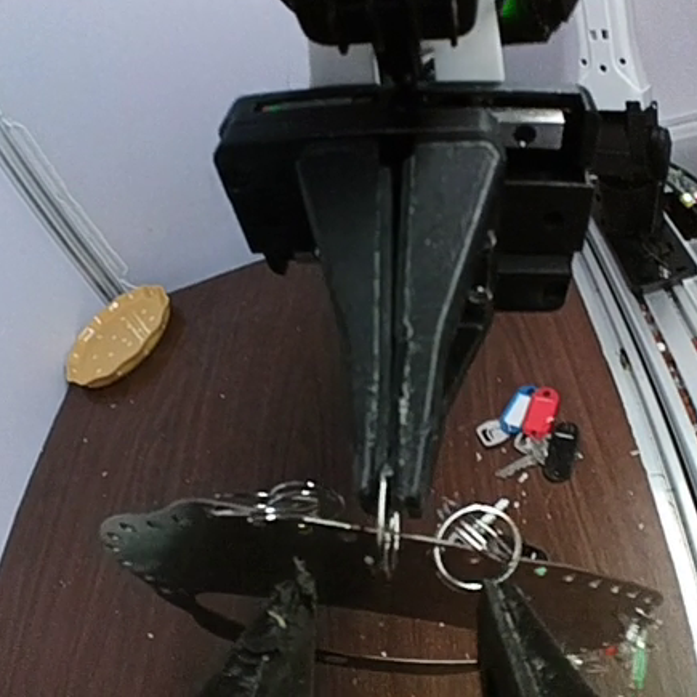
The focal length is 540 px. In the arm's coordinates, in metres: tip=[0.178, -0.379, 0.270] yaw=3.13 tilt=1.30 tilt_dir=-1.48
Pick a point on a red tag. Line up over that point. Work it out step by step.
Red tag: at (543, 407)
Spot straight below the gripper: below the image
Error right in the image: about 0.031 m
Error up in the image: about 0.232 m
Image right, in the arm's axes = (cos(yaw), sin(yaw)) = (cos(3.13), sin(3.13)) = (-1.000, 0.012)
Image up, in the arm's axes = (-sin(yaw), cos(yaw)) = (-0.012, -1.000)
Move = error right * image right + error up * image up = 0.031 * (-1.000, 0.012) + 0.232 * (-0.012, -1.000) = (-0.034, -0.232) m
New position = tip + move = (0.178, -0.379) + (-0.034, -0.232) = (0.144, -0.611) m
Distance to move = sqrt((-0.034)^2 + (-0.232)^2) = 0.234 m
Already lined up (within 0.02 m)? 0.234 >= 0.02, so no
